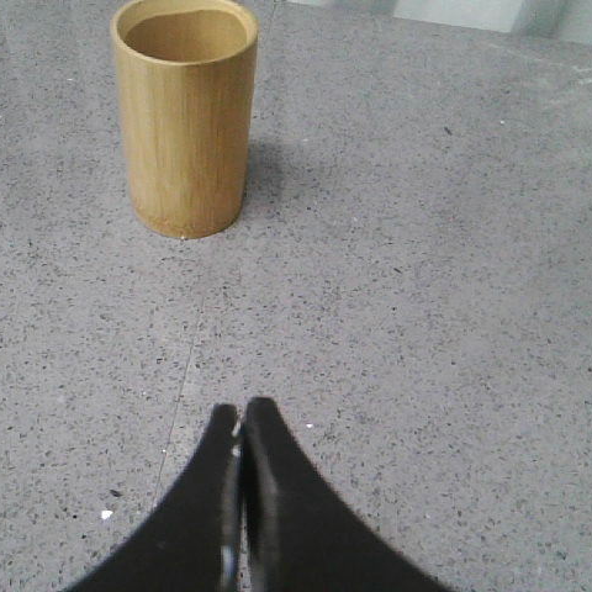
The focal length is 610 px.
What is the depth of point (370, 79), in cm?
55.9
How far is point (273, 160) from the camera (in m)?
0.472
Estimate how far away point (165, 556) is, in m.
0.067
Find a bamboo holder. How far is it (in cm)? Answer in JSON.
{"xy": [185, 52], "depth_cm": 37.6}
